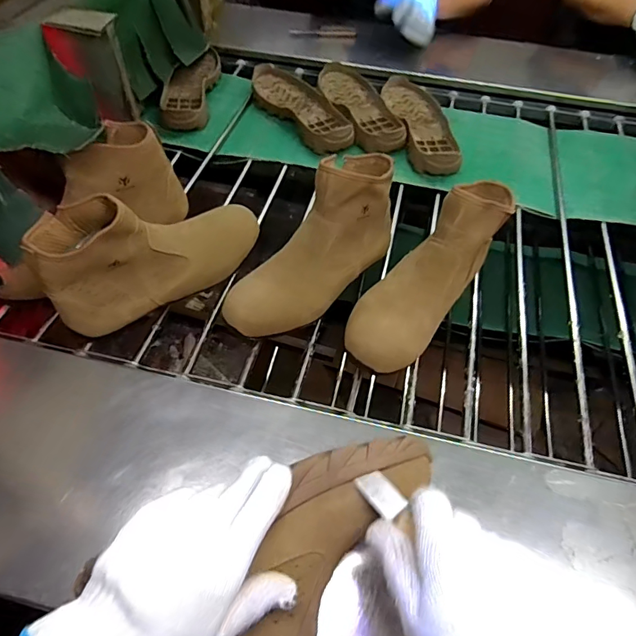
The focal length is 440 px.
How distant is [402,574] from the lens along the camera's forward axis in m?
0.292

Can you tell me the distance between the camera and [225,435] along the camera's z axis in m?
0.483

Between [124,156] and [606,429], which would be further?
[606,429]

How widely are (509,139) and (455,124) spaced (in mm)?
109

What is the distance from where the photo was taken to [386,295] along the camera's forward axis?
21.83 inches

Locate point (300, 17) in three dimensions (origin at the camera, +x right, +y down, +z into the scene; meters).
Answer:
(-0.046, -0.811, 1.198)

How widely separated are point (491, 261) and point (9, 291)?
91.4cm

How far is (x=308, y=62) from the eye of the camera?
103.6cm

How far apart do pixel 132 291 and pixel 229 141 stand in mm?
425

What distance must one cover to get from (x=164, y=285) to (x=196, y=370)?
11.37 inches

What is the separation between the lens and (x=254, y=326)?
545 millimetres

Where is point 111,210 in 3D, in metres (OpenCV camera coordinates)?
(-0.234, -0.121, 0.502)

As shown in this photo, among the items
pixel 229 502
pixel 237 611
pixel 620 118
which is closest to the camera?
pixel 237 611

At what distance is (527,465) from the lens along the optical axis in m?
0.473

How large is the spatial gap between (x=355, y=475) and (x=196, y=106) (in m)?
0.802

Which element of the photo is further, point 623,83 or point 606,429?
point 606,429

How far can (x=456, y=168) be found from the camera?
0.789m

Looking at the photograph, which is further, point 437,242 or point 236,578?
point 437,242

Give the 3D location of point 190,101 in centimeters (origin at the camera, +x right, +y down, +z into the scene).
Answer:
(-25.3, -43.0, 88.3)

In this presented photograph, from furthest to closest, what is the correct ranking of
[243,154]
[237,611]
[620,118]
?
1. [620,118]
2. [243,154]
3. [237,611]

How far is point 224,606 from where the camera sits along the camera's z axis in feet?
0.953

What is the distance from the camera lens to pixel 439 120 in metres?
0.871

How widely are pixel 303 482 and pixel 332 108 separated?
0.757m
